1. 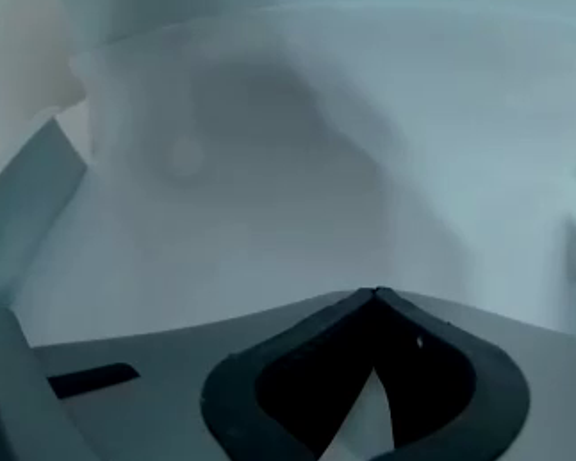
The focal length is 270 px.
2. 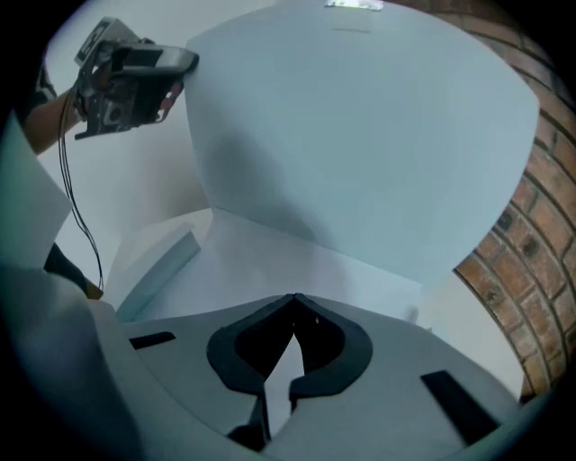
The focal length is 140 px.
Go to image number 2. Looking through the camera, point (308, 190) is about 14.4 centimeters away.
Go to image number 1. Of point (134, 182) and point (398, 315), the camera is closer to point (398, 315).
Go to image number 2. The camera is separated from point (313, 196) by 14.5 centimeters.
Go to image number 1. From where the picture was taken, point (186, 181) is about 15.9 centimeters away.
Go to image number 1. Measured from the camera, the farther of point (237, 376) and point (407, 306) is point (407, 306).
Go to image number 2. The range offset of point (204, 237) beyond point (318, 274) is 3.8 centimeters.
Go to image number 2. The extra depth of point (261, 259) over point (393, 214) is 6.1 centimeters.
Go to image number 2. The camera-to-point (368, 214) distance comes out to 12.8 centimeters.
